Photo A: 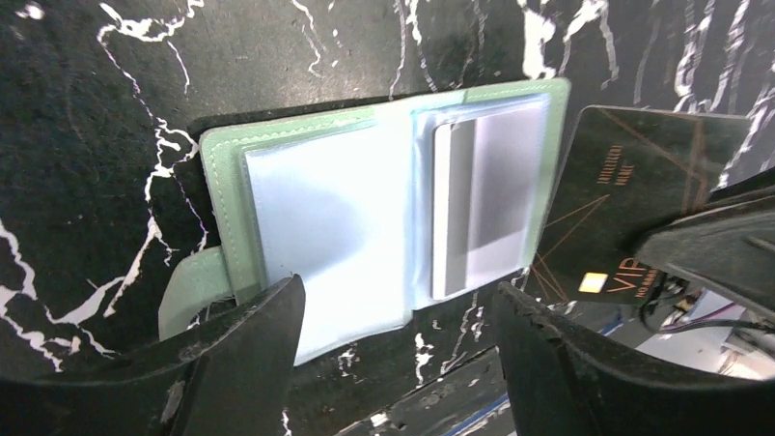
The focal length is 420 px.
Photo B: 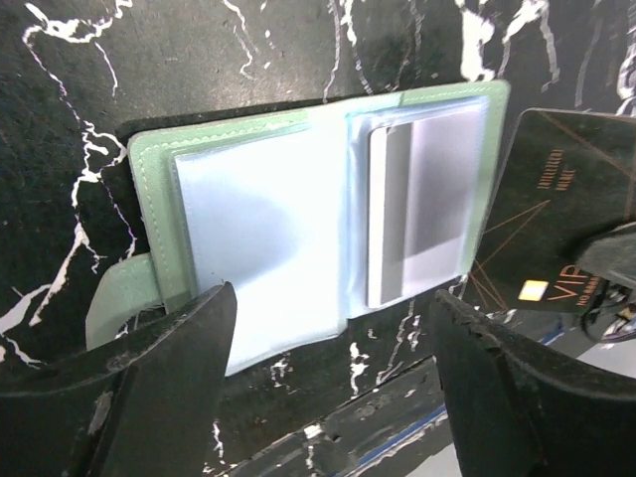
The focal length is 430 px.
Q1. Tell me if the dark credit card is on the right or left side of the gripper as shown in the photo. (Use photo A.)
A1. right

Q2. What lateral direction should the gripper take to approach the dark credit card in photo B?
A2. right

